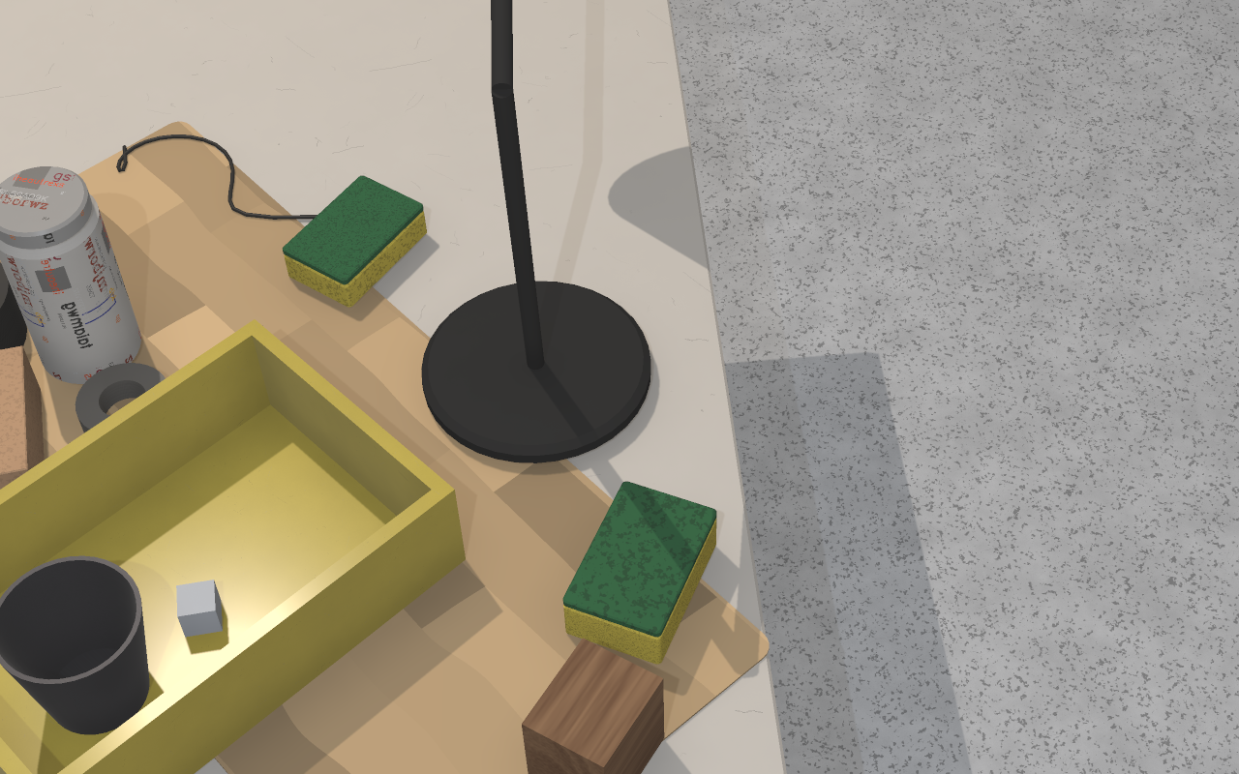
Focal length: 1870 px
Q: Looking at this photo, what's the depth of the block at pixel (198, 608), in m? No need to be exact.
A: About 1.15 m.
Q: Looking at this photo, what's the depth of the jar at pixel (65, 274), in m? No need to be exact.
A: About 1.21 m.
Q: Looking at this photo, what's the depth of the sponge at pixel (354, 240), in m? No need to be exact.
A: About 1.34 m.
